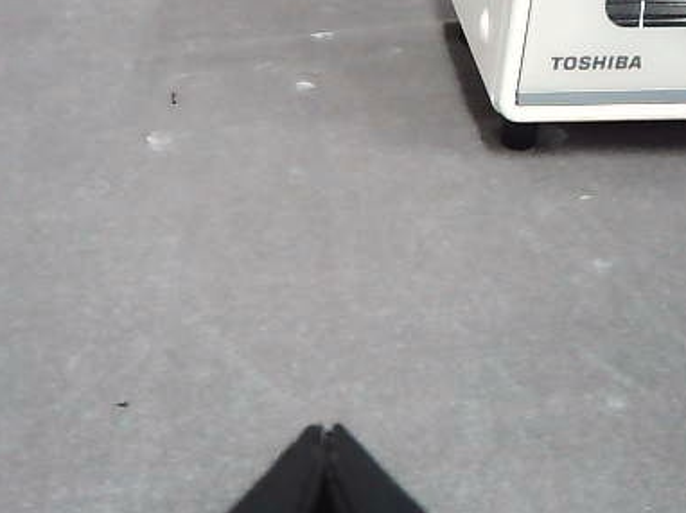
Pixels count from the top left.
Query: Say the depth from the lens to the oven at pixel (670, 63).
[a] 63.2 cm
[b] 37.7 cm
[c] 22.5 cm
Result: b
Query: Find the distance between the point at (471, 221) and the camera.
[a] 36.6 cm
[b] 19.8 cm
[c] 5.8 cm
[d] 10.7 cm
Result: a
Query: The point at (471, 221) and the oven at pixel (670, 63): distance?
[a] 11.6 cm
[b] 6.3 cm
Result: a
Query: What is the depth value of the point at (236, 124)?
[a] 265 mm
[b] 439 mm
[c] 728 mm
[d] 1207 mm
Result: b
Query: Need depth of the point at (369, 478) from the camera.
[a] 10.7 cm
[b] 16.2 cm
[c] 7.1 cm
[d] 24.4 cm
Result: a
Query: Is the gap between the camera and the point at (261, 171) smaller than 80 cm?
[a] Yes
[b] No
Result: a
